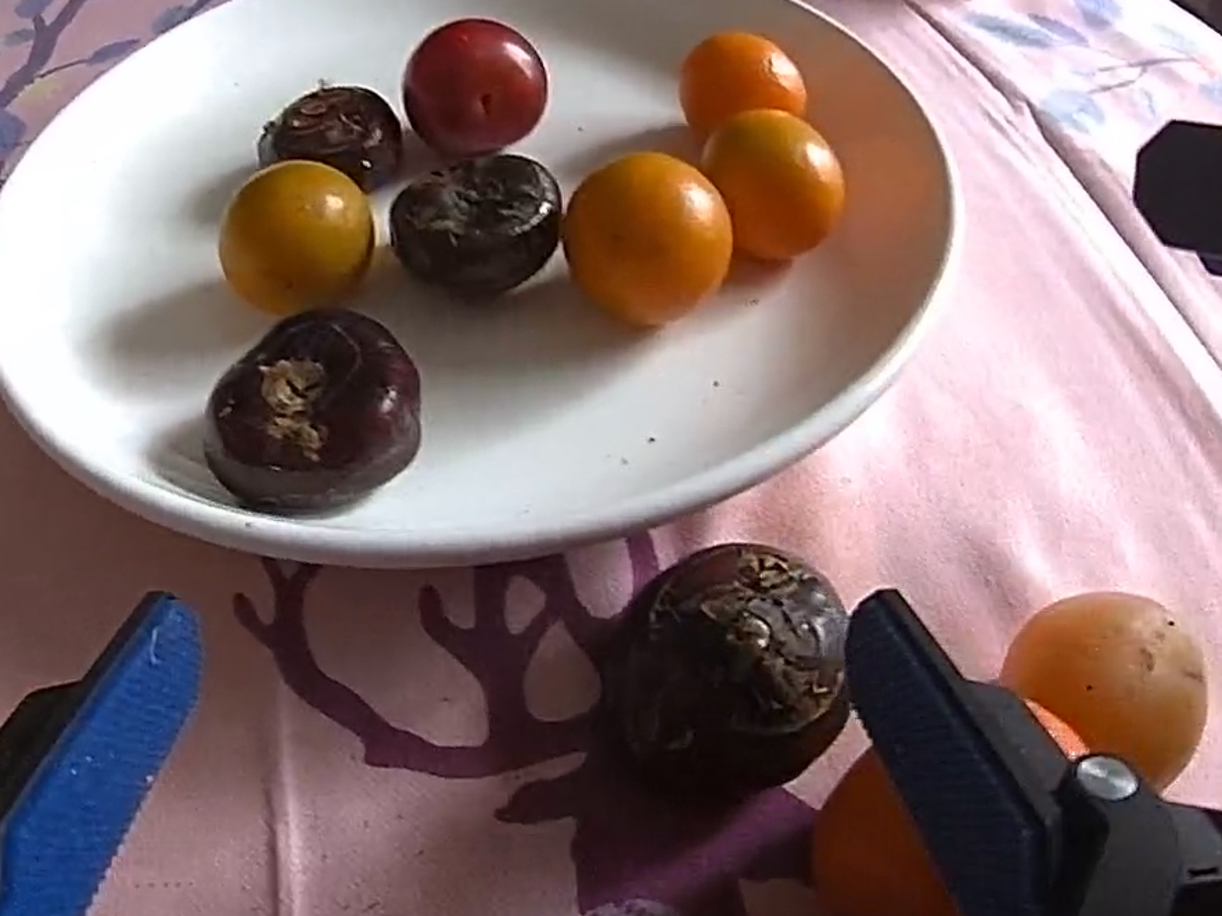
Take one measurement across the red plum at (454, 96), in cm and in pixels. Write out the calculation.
Physical span ~ 4.0 cm
Edges: (409, 119), (539, 54)
Apparent span = sqrt((539 - 409)**2 + (119 - 54)**2) = 145 px
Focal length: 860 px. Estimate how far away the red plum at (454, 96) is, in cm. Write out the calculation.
Distance from the camera = focal length * physical span / apparent span = 860 * 4.0 / 145 = 23.7 cm
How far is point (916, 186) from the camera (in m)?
0.194
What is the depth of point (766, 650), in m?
0.119
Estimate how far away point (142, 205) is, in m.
0.234
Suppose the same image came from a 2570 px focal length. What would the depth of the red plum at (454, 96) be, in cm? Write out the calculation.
Distance from the camera = focal length * physical span / apparent span = 2570 * 4.0 / 145 = 70.9 cm
